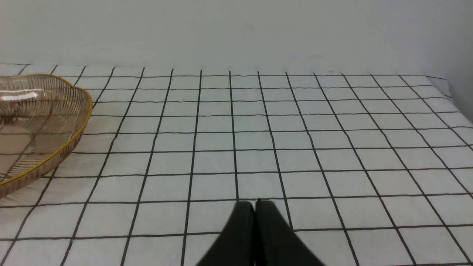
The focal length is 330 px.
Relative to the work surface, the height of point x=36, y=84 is 0.028 meters.
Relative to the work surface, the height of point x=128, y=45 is 0.036 meters.
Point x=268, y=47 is 0.041 meters above the work surface.
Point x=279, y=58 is 0.023 meters above the work surface.
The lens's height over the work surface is 0.243 meters.
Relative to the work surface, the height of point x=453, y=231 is 0.000 meters.
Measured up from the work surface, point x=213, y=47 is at 0.038 meters.
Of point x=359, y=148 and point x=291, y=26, point x=359, y=148 is lower.
